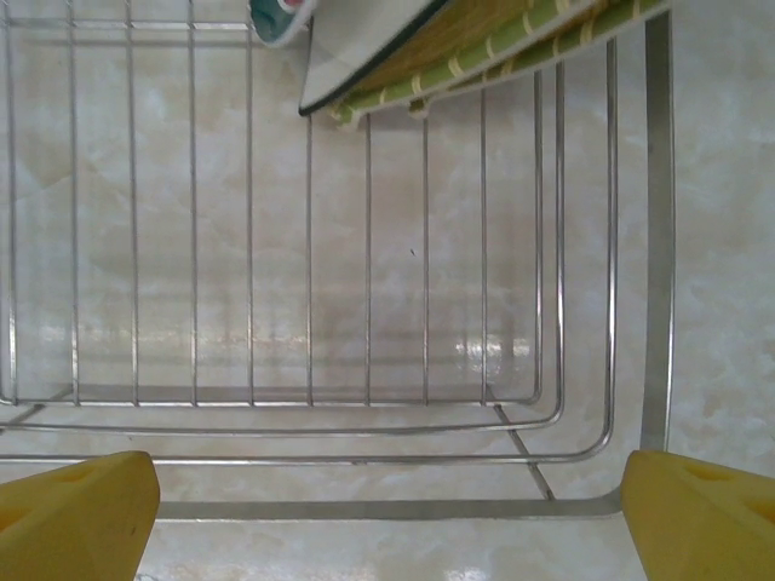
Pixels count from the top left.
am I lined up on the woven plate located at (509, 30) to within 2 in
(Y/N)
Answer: N
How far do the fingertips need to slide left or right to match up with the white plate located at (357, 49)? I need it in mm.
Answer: left by 12 mm
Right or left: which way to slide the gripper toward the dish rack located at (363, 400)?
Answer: left
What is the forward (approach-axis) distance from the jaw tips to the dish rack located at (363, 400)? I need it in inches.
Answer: ~5.8 in
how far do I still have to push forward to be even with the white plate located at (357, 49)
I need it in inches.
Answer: ~5.7 in
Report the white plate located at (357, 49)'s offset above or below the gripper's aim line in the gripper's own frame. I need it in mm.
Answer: up by 79 mm
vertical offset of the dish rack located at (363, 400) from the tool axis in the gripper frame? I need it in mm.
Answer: down by 98 mm
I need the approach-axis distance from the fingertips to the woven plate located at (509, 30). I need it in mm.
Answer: ~106 mm
